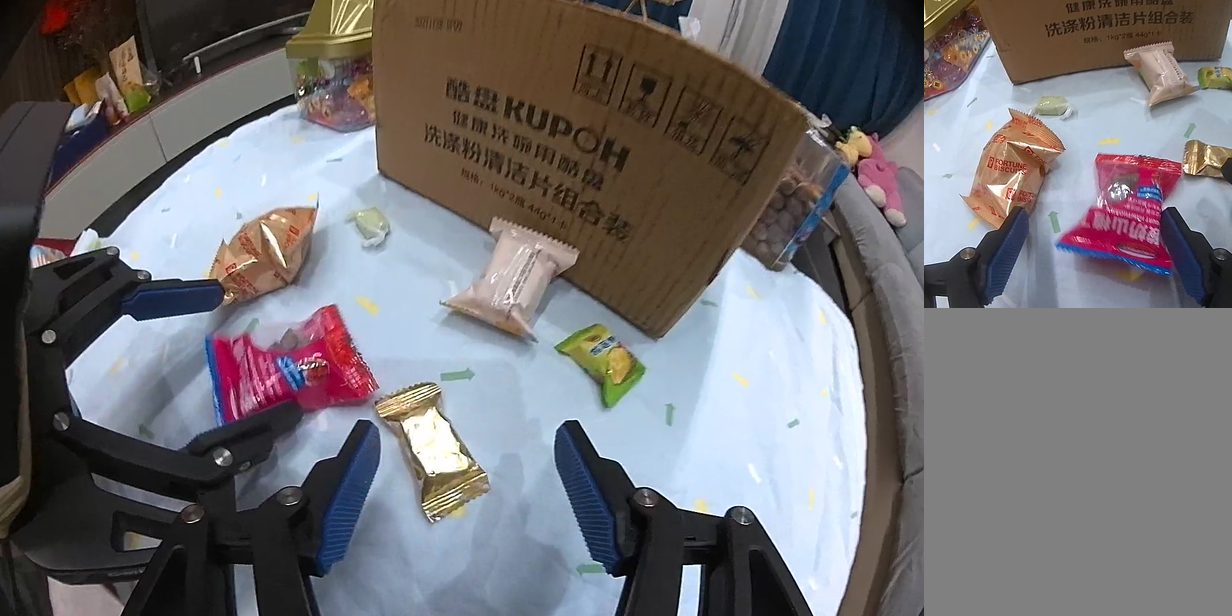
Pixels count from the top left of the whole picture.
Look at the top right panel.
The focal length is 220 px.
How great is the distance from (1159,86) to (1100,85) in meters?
0.06

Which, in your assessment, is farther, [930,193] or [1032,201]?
[930,193]

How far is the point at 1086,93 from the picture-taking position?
0.20 metres

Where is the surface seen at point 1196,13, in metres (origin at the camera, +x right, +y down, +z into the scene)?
(0.104, -0.127, 0.150)

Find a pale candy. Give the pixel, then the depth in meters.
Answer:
[1053,107], 0.183 meters

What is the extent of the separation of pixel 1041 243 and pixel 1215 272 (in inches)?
4.02

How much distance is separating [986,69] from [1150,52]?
209mm

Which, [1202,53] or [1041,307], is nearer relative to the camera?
[1041,307]

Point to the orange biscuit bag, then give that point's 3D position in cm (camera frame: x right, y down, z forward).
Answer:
[1013, 170], at (-3.9, 1.0, 12.9)

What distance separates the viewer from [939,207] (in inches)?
6.31

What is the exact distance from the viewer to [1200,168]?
0.13 m

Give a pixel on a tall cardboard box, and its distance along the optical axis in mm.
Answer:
(1103,3), 150 mm

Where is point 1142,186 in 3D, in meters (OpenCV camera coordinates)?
(0.034, 0.017, 0.112)

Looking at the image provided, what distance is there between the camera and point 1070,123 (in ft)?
0.59

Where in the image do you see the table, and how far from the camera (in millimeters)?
[926, 195], 170 millimeters

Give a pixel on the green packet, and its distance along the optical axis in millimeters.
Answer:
(1219, 80), 165 millimeters

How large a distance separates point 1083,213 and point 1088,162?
3.8 cm

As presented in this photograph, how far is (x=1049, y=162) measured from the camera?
0.14 meters

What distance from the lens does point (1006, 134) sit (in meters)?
0.14

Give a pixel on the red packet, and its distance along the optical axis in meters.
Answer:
(1124, 205), 0.106 meters

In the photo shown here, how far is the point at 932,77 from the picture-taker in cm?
23.7

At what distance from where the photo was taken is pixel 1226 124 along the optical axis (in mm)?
150

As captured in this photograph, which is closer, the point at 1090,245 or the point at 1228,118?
the point at 1090,245
